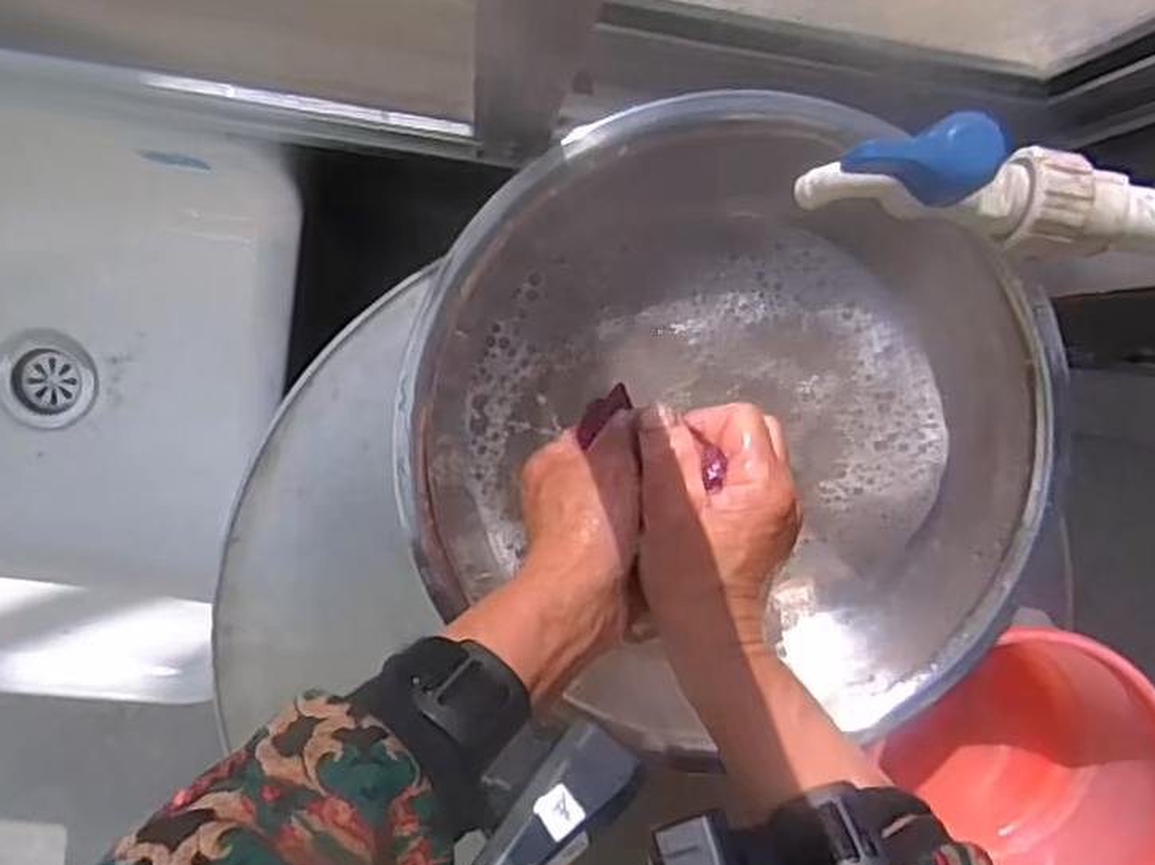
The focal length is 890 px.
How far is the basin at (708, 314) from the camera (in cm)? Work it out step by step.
Edge pixels: (395, 438), (1060, 438)
Actual size ≈ 35.7 cm
Size in the image = 1060 - 395 = 665 px
Depth = focal length · actual size / size in the image = 890 · 35.7 / 665 = 47.8 cm
